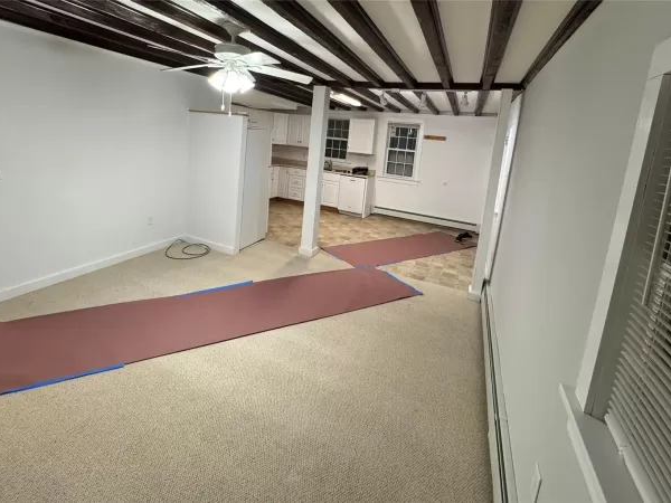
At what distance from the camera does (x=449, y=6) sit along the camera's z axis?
2285mm

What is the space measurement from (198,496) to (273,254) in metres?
3.95

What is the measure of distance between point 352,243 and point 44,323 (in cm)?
447

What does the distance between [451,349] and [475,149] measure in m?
5.75

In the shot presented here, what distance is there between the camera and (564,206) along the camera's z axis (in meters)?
1.87

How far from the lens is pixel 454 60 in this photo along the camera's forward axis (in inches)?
138

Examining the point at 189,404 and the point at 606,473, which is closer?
the point at 606,473

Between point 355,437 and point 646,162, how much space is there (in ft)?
6.35

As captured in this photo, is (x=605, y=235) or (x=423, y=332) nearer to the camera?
(x=605, y=235)

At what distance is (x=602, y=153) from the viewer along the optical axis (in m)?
1.46

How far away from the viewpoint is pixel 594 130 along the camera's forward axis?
1597mm

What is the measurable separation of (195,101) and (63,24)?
2310 millimetres

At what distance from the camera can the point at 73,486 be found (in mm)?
1776

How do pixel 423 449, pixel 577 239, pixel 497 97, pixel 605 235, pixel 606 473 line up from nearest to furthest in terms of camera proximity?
pixel 606 473 < pixel 605 235 < pixel 577 239 < pixel 423 449 < pixel 497 97

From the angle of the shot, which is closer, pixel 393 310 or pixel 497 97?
pixel 393 310

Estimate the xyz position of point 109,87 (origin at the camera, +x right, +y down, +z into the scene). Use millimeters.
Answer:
(-2390, -1726, 4086)

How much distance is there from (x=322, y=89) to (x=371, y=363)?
3.47 meters

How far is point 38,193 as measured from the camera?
358cm

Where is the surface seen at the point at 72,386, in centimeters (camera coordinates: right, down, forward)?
(-167, 85, 243)

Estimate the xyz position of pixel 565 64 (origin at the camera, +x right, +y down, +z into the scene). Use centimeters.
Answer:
(129, -106, 239)

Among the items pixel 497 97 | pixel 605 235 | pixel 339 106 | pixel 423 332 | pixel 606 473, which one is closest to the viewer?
pixel 606 473

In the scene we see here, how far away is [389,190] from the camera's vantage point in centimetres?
906

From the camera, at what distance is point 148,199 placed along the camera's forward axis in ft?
16.1
